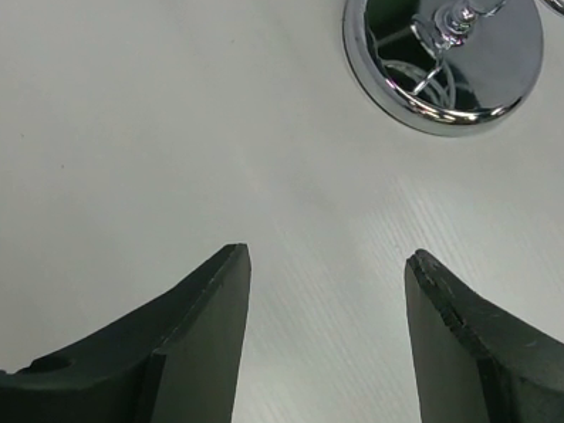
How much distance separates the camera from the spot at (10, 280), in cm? Roughly 33.1 cm.
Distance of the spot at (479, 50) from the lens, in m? Roughly 0.377 m.
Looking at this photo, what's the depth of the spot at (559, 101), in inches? Roughly 15.6 in.
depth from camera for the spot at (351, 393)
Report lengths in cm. Roughly 34.4 cm.
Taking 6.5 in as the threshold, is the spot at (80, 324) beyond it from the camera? Yes.
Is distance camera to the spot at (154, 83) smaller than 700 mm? Yes.
